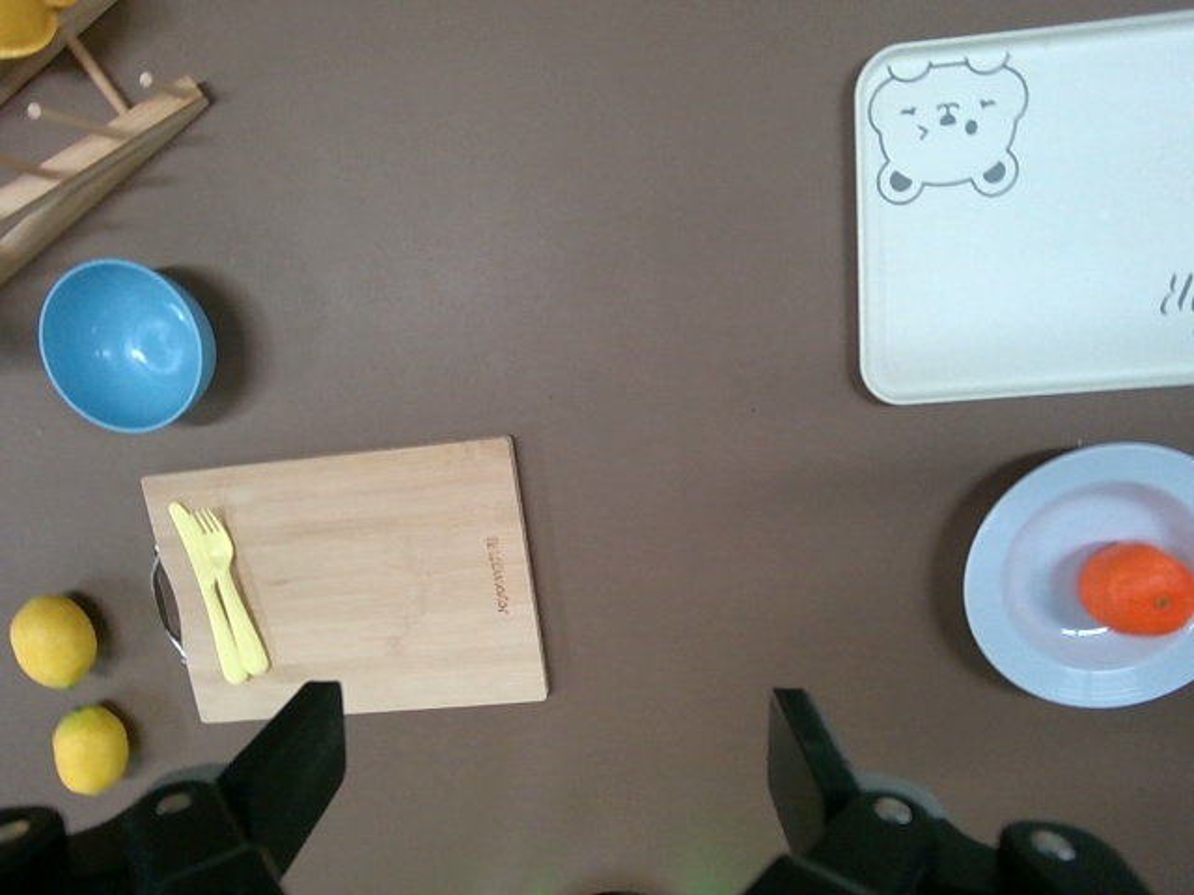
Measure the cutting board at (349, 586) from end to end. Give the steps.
Real size ≈ 32.4 cm
Opposite edges: (177, 605), (528, 568)
Apparent size = √((528 − 177)² + (605 − 568)²) = 353 px
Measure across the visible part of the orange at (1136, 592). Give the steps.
Real size ≈ 6.9 cm
Opposite edges: (1136, 543), (1136, 633)
Apparent size = 633 − 543 = 90 px
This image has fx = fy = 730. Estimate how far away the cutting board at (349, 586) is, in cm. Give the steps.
Distance = focal length × real size ÷ apparent size = 730 × 32.4 ÷ 353 = 67.0 cm
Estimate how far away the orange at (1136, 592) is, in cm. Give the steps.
Distance = focal length × real size ÷ apparent size = 730 × 6.9 ÷ 90 = 56.0 cm
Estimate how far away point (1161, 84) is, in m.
0.523
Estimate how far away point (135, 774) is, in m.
0.698
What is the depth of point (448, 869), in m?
0.696
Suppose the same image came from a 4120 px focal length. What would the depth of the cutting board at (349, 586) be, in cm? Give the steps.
Distance = focal length × real size ÷ apparent size = 4120 × 32.4 ÷ 353 = 378.2 cm
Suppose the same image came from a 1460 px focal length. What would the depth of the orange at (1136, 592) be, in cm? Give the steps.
Distance = focal length × real size ÷ apparent size = 1460 × 6.9 ÷ 90 = 111.9 cm
